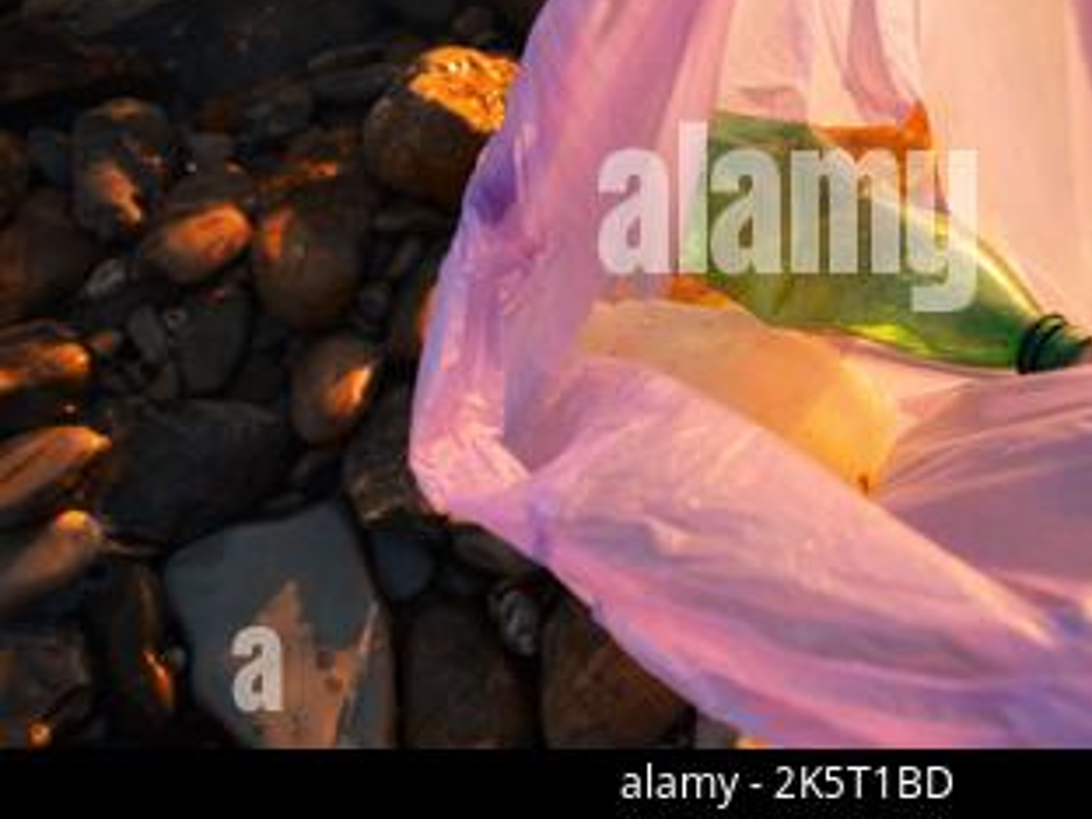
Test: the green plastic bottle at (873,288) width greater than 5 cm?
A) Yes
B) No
A
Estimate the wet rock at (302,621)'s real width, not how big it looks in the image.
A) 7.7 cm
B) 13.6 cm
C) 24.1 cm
B
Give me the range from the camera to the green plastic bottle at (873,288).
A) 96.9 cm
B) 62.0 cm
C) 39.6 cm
A
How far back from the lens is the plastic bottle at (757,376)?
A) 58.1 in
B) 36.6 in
B
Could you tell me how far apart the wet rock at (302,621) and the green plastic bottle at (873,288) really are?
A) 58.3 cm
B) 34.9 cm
B
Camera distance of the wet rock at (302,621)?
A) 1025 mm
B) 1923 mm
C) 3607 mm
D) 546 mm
A
